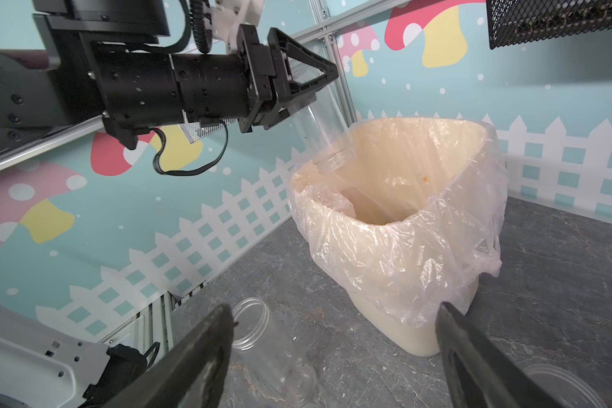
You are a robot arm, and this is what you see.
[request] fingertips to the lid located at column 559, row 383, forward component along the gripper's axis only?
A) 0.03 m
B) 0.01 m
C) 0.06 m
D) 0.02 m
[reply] C) 0.06 m
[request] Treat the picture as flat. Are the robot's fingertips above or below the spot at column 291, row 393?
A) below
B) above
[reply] B) above
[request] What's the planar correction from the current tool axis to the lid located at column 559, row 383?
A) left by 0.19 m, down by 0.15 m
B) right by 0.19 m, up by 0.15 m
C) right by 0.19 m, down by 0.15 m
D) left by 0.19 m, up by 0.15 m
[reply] C) right by 0.19 m, down by 0.15 m
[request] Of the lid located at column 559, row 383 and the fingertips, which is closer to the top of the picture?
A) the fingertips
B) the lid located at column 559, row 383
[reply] A) the fingertips
